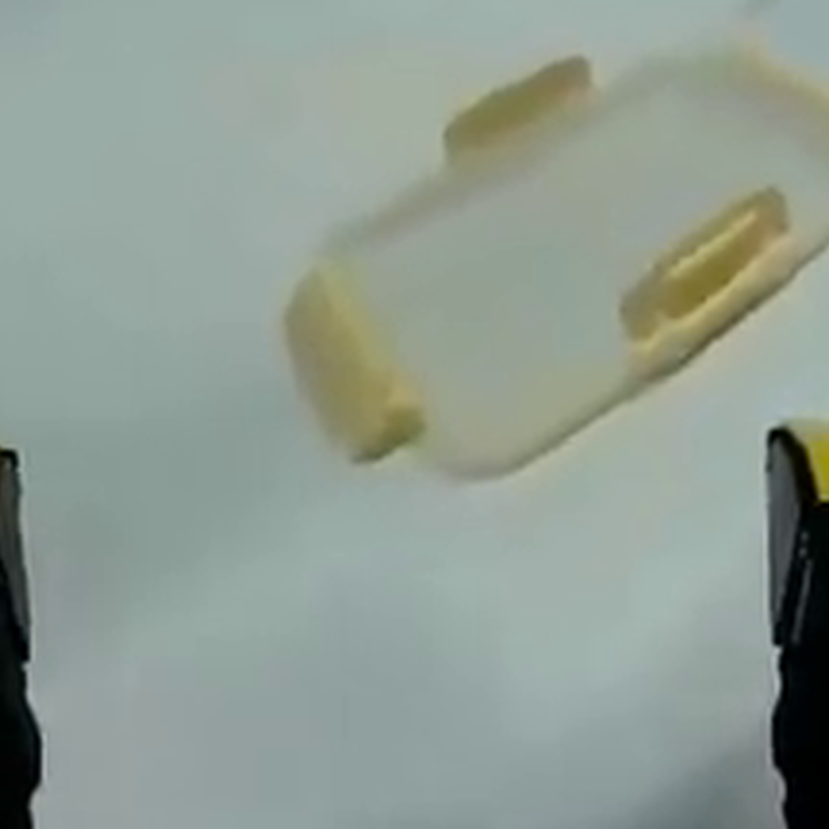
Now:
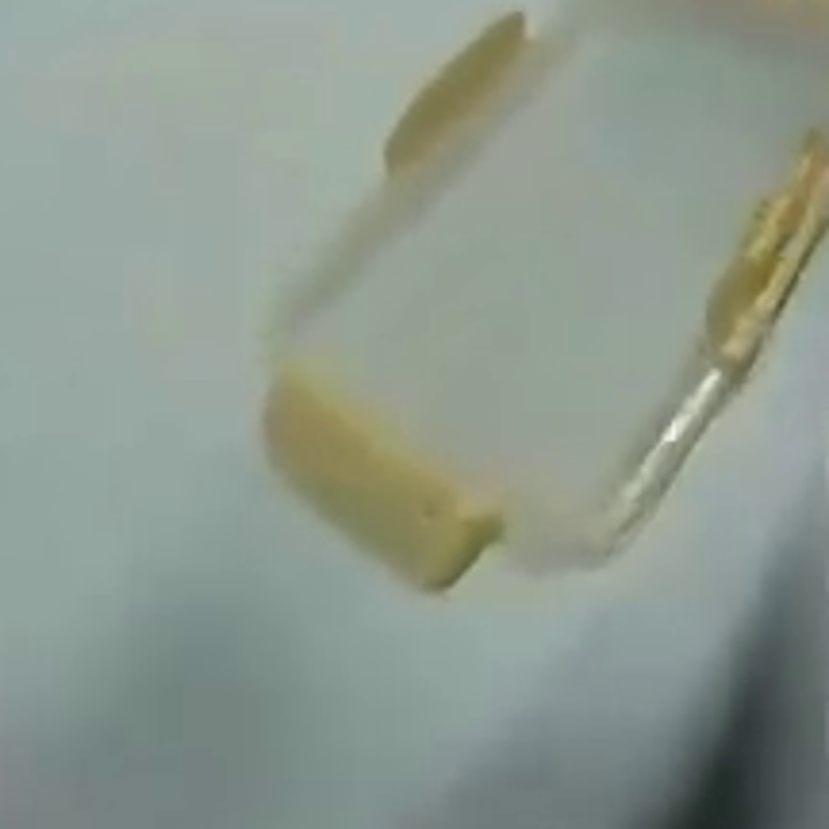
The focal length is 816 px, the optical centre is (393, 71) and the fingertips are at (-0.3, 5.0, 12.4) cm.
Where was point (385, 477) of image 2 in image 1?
[355, 365]
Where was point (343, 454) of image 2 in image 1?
[333, 341]
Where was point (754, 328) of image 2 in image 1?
[684, 337]
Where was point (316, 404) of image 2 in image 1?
[330, 302]
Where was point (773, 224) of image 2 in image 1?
[702, 256]
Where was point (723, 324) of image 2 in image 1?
[642, 323]
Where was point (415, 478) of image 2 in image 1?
[374, 370]
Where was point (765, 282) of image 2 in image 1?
[698, 302]
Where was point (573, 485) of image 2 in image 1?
[489, 418]
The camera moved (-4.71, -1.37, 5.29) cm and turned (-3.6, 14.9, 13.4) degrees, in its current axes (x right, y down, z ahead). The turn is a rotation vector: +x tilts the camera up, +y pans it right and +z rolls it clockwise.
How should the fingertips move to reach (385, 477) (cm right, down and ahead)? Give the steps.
In image 1: (355, 365)
Lens distortion: significant, but it mostly cancels in the depth
With the camera's turn undone = (355, 365) rotated by (3.6, -14.9, -13.4) degrees = (206, 344)
Parallax in x = 206 - 385 = -179 px
Pixels from centre = 206 - 393 = -187 px
Depth = (focal length * move right - pixels from centre * move ahead) / parallax = (816 * (-4.71) - (-187) * 5.29) / (-179) = (-3843.36 - (-989.23)) / (-179) = -2854.13 / (-179) = 15.9 cm
Right of the camera: about -0.2 cm
Down from the camera: about 8.7 cm
Offset = (right, down, depth) - fingertips = (-0.2, 8.7, 15.9) - (-0.3, 5.0, 12.4) = (0.1, 3.7, 3.5) cm
Is that point where the fingertips would close? no
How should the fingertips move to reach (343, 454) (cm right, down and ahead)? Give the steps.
In image 1: (333, 341)
Lens distortion: significant, but it mostly cancels in the depth
With the camera's turn undone = (333, 341) rotated by (3.6, -14.9, -13.4) degrees = (178, 328)
Parallax in x = 178 - 343 = -165 px
Pixels from centre = 178 - 393 = -215 px
Depth = (focal length * move right - pixels from centre * move ahead) / parallax = (816 * (-4.71) - (-215) * 5.29) / (-165) = (-3843.36 - (-1137.35)) / (-165) = -2706.01 / (-165) = 16.4 cm
Right of the camera: about -1.1 cm
Down from the camera: about 8.4 cm
Offset = (right, down, depth) - fingertips = (-1.1, 8.4, 16.4) - (-0.3, 5.0, 12.4) = (-0.8, 3.4, 4.0) cm
Is that point where the fingertips would close? no
